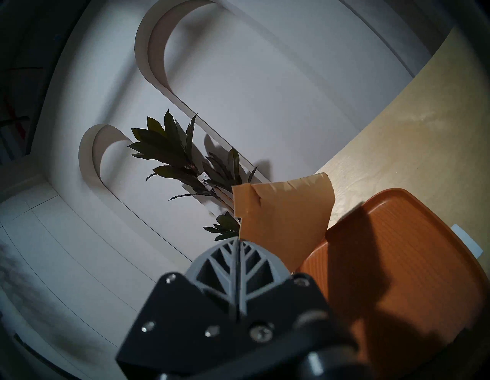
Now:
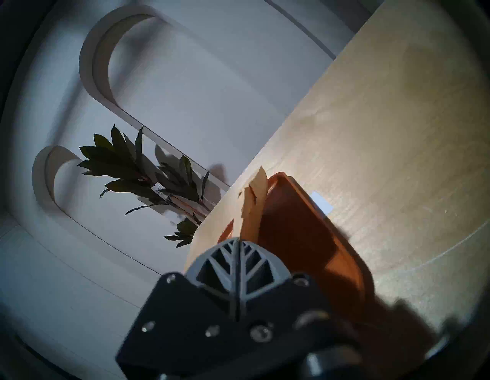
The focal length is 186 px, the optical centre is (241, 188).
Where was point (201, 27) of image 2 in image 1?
[264, 16]
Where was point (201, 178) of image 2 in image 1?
[247, 173]
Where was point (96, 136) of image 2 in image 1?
[149, 119]
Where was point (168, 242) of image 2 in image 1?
[207, 233]
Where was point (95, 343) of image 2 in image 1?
[117, 320]
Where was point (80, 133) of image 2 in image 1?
[132, 114]
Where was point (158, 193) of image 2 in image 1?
[203, 183]
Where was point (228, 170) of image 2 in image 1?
[275, 168]
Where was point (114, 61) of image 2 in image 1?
[171, 46]
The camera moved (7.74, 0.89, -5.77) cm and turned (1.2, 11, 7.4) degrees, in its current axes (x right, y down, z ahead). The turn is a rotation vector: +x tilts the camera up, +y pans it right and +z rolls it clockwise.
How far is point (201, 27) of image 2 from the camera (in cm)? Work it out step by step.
Same point in image 1: (264, 16)
Lens distortion: too large to triangulate
Depth by eye ≈ 111.0 cm
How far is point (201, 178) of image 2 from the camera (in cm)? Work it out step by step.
Same point in image 1: (247, 173)
Lens distortion: small
Without the rotation = (247, 173) rotated by (-1.2, -11, -7.4) degrees = (209, 178)
Disparity in x = 209 − 201 = 8 px, too small to triangulate
Depth by eye ≈ 145.8 cm
